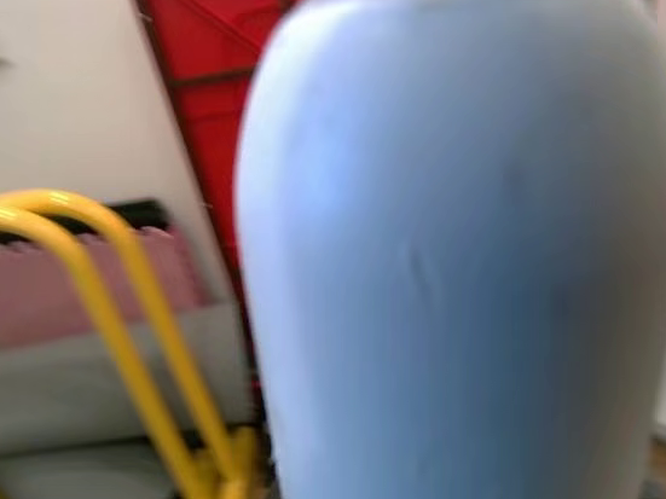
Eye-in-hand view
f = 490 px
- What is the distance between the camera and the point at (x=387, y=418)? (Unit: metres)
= 0.048
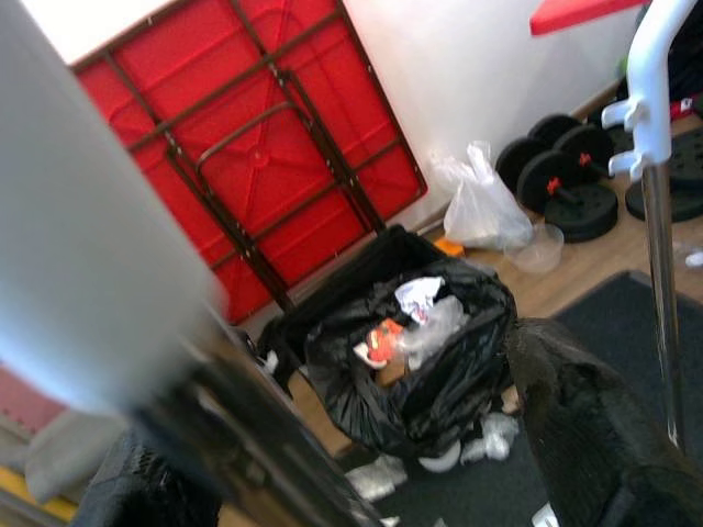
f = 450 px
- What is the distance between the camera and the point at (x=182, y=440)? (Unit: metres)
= 0.078
